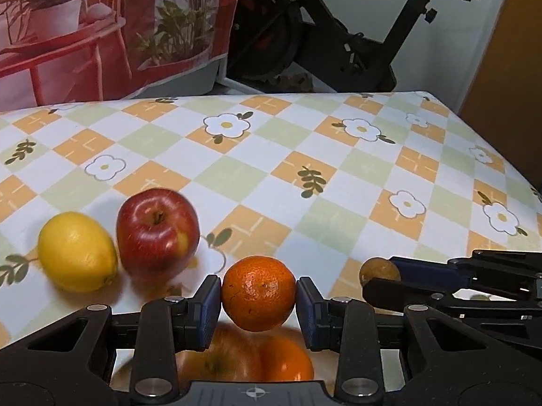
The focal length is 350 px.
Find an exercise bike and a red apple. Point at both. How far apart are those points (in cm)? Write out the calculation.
Exercise bike: pixel (269, 38), depth ≈ 128.0 cm
Red apple: pixel (158, 232), depth ≈ 22.5 cm
Gap in the image plane ≈ 67.5 cm
Depth gap = 128.0 - 22.5 = 105.5 cm
Distance = √(gap in the image plane² + depth gap²) = √(67.5² + 105.5²) = 125.2 cm
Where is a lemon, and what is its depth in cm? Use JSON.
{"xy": [77, 255], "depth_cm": 21.2}
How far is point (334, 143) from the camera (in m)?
0.42
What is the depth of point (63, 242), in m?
0.21
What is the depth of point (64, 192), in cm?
30.9
